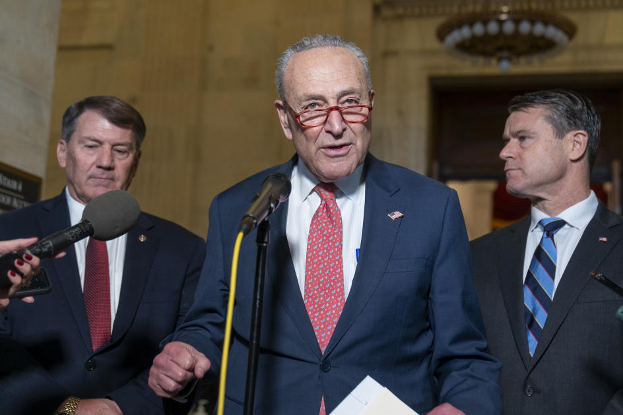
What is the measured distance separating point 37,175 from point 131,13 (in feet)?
16.8

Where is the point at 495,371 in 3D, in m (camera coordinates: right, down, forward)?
(0.53, 0.48, 2.14)

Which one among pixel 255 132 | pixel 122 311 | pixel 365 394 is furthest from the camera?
pixel 255 132

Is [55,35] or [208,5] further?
[208,5]

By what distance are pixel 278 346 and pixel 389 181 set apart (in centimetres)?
64

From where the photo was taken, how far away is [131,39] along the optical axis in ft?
28.7

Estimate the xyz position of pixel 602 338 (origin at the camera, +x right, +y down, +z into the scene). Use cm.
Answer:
(110, 50, 280)

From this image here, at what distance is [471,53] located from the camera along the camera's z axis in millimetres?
7484

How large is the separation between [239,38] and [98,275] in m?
5.97

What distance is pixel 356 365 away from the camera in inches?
83.3

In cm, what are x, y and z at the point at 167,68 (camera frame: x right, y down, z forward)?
(-167, -160, 851)

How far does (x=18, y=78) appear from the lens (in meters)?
4.01

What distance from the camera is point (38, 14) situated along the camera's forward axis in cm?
419

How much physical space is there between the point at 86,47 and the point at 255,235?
736cm

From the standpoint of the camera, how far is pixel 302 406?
82.7 inches

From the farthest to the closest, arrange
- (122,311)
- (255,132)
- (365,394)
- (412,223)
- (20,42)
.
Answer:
1. (255,132)
2. (20,42)
3. (122,311)
4. (412,223)
5. (365,394)

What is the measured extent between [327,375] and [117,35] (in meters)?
7.59

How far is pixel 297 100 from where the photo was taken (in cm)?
232

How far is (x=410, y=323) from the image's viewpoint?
7.11ft

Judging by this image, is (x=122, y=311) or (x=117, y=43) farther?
(x=117, y=43)

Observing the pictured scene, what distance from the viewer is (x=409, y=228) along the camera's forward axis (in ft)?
7.43

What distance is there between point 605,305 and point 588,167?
0.79m

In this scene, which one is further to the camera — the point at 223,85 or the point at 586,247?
the point at 223,85
